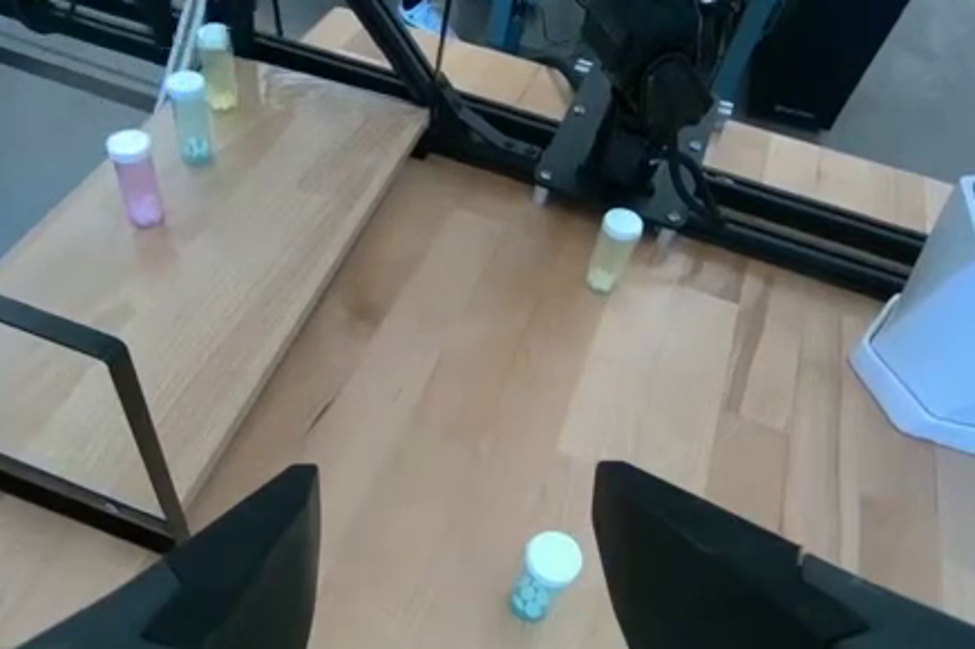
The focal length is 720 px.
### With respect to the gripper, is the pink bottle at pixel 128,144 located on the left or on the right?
Confirmed: left.

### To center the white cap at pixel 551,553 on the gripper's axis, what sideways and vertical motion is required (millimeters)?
To line the gripper up with the white cap at pixel 551,553 in its own frame, it should move 62 mm right and 152 mm down.

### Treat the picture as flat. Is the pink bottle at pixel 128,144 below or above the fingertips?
The pink bottle at pixel 128,144 appears above the fingertips in the picture.

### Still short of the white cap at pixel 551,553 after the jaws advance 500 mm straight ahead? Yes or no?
no

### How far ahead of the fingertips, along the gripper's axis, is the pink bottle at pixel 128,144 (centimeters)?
About 37.4 cm, forward only.

